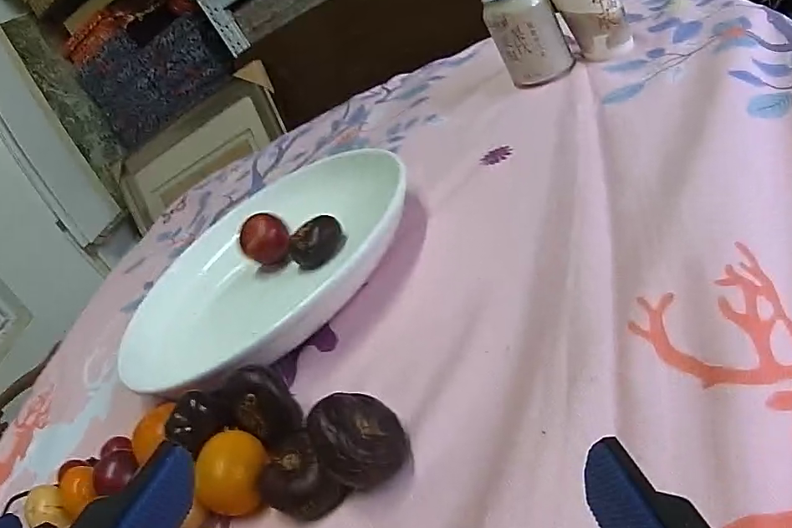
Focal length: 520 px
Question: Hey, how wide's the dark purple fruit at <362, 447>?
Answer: 3.5 centimeters

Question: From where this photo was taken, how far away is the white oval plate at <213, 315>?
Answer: 38.8 centimeters

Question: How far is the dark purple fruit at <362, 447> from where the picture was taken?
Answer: 18.6 centimeters

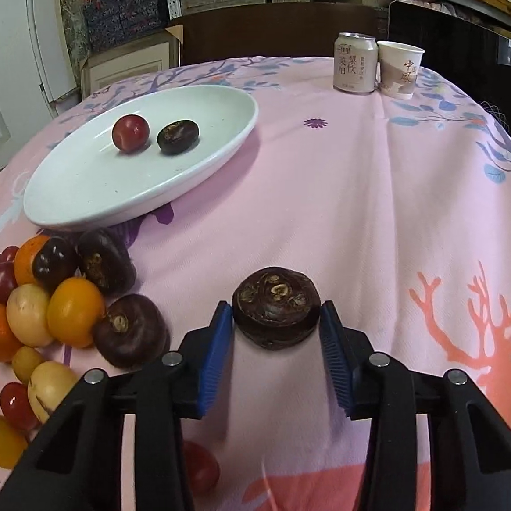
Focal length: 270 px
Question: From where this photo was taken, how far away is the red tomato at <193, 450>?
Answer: 8.4 centimeters

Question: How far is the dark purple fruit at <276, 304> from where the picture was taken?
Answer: 11.3 centimeters

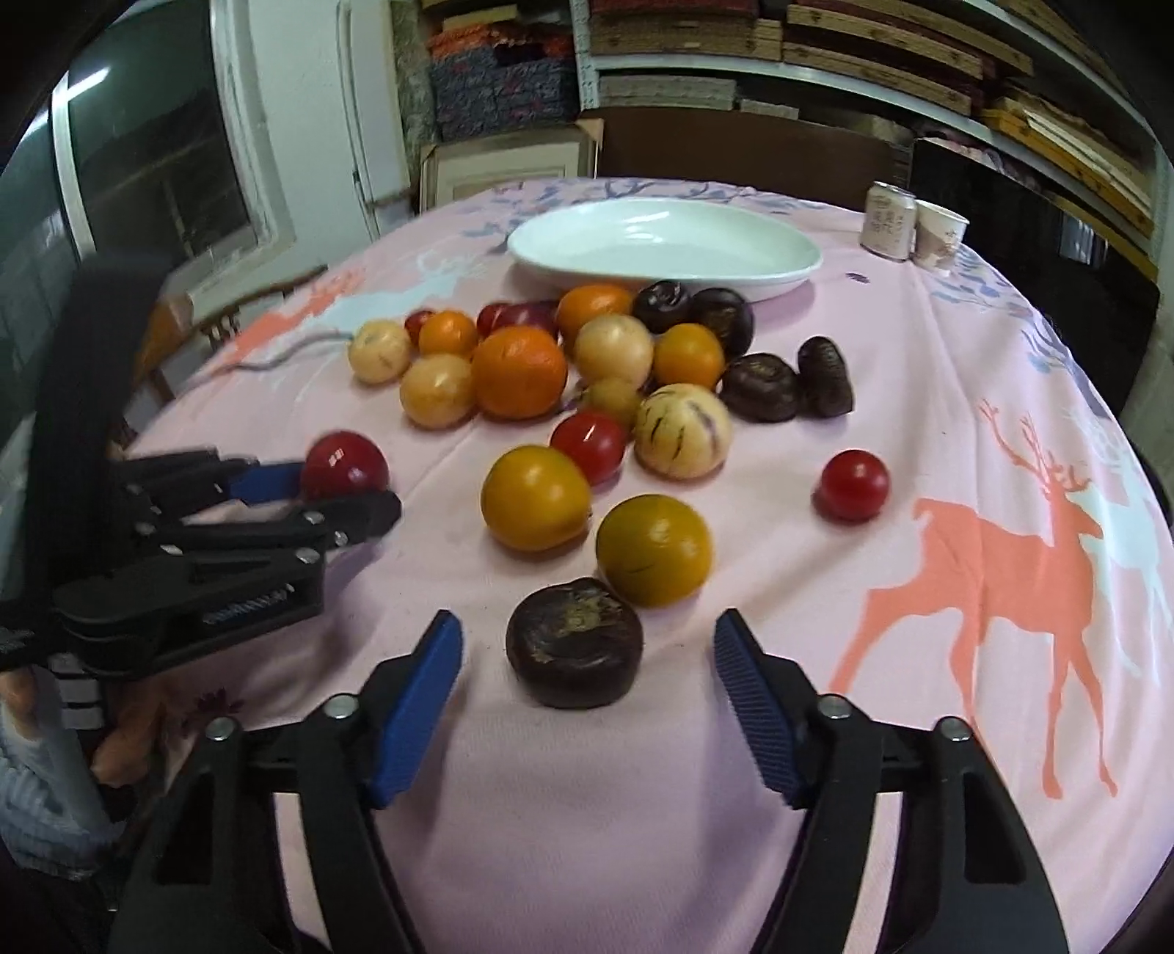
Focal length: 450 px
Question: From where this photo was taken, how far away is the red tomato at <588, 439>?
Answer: 17.3 centimeters

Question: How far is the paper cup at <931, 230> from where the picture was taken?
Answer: 34.1 centimeters

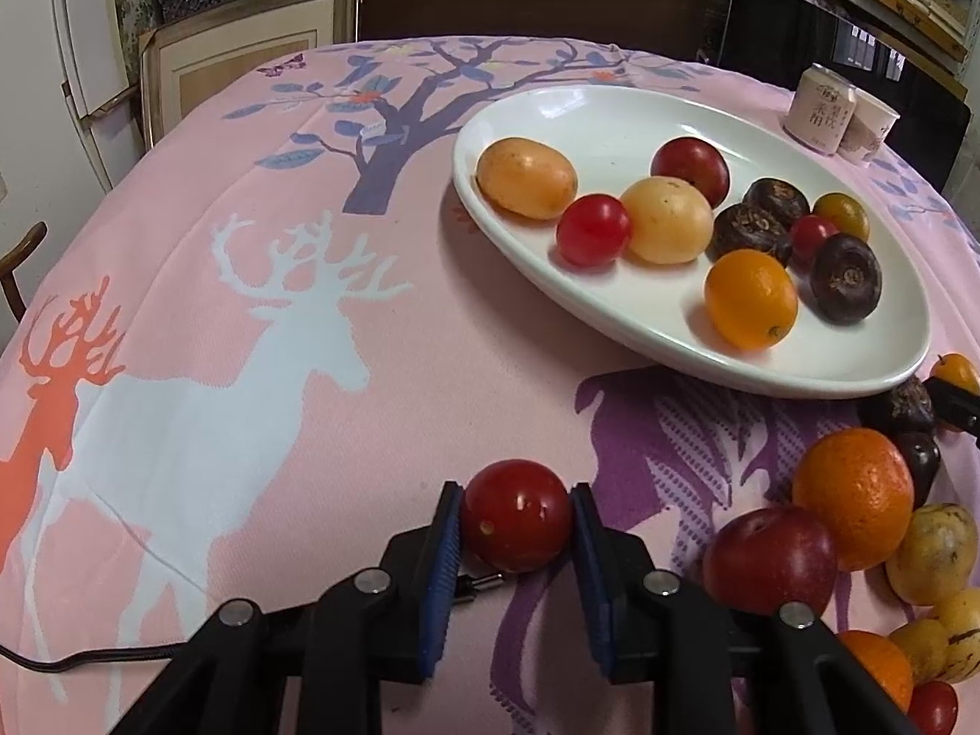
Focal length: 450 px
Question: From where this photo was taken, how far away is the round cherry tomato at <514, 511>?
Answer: 10.4 centimeters

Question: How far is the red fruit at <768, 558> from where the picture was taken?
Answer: 9.2 centimeters

